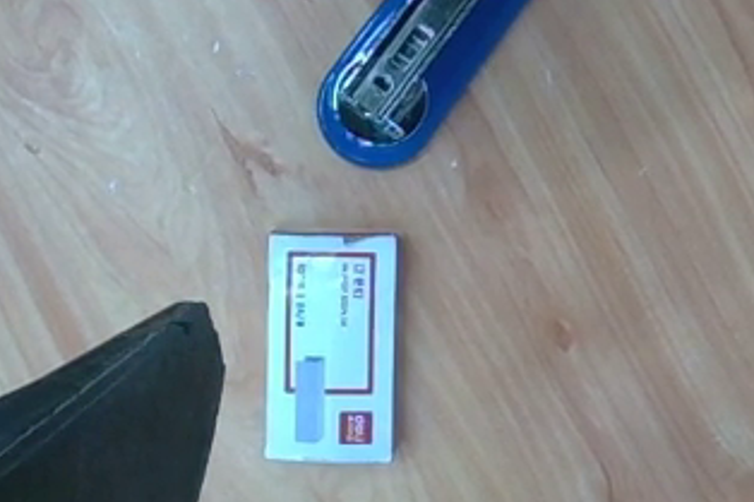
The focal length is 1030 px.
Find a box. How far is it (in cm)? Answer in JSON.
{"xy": [330, 375], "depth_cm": 31.1}
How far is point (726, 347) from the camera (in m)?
0.328
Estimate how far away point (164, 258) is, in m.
0.321
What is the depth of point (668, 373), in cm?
32.7
